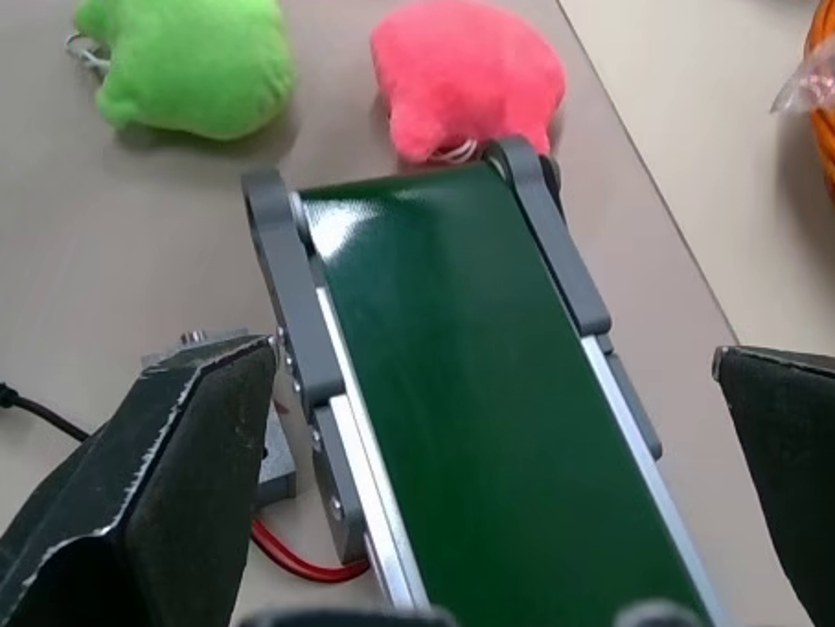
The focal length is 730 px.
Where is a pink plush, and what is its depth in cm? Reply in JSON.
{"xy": [468, 76], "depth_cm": 32.0}
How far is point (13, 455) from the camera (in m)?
0.251
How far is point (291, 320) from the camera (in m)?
0.224
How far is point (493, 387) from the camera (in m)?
0.228
